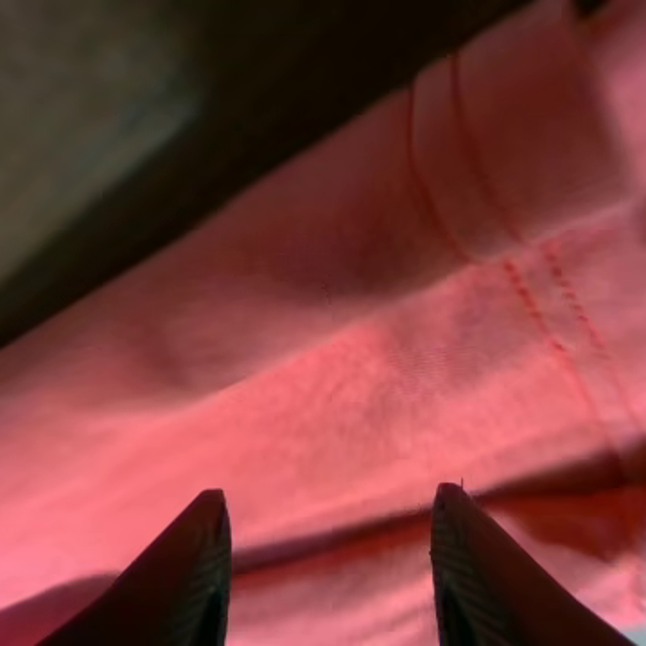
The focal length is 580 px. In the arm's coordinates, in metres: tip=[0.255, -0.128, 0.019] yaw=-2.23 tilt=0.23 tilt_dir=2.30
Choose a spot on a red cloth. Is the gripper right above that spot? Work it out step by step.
Red cloth: at (465, 307)
Where the gripper would land: (331, 431)
Offset right in the picture ≈ 0.021 m
Offset up in the picture ≈ 0.032 m
Picture right, in the arm's axes = (cos(yaw), sin(yaw)) = (cos(-2.23), sin(-2.23)) = (-0.612, -0.790)
Picture up, in the arm's axes = (-sin(yaw), cos(yaw)) = (0.790, -0.612)
Move = offset right × picture right + offset up × picture up = 0.021 × (-0.612, -0.790) + 0.032 × (0.790, -0.612) = (0.012, -0.036) m
Target = tip + move = (0.255, -0.128) + (0.012, -0.036) = (0.267, -0.164) m
Distance to move = √(0.012² + (-0.036)²) = 0.038 m
Lined up (within 0.02 m)? 0.038 ≥ 0.02, so no
